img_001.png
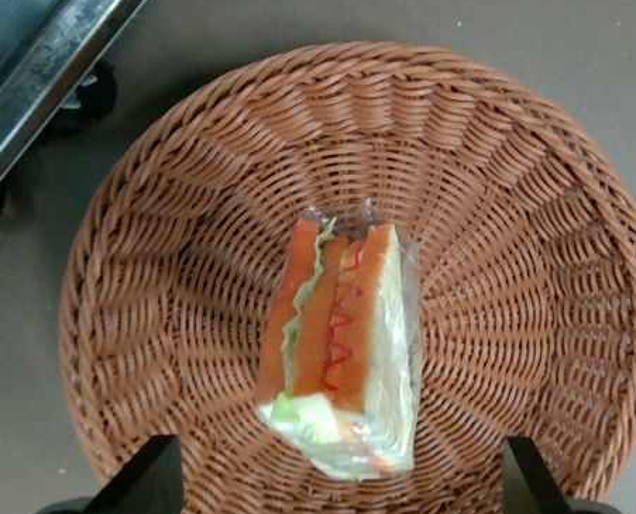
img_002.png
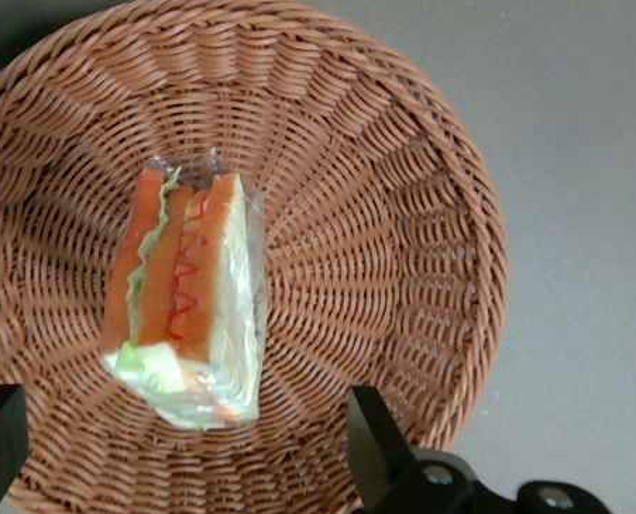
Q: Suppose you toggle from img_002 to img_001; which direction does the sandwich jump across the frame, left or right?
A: Right.
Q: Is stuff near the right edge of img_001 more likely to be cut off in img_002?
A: No.
